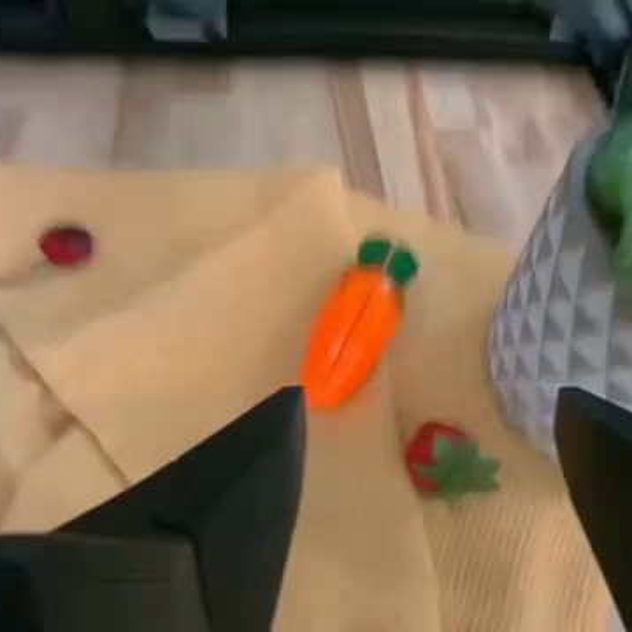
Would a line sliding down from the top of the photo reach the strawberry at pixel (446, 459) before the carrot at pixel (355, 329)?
No
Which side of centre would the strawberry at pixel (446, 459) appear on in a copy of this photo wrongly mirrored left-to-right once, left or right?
Left
